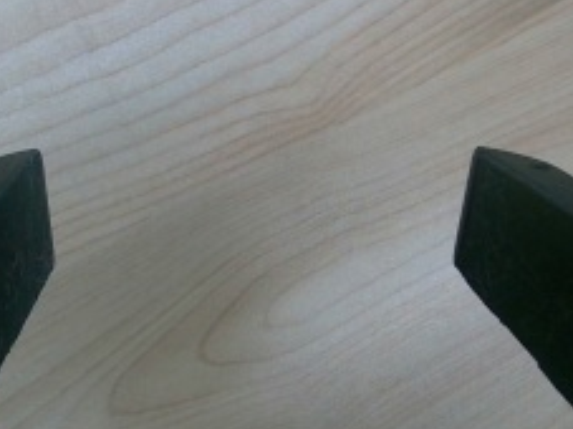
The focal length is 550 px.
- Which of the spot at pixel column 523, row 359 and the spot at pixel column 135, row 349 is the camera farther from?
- the spot at pixel column 523, row 359
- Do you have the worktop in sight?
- yes
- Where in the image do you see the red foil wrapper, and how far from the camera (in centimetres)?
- red foil wrapper not visible
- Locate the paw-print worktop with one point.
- can't see any paw-print worktop
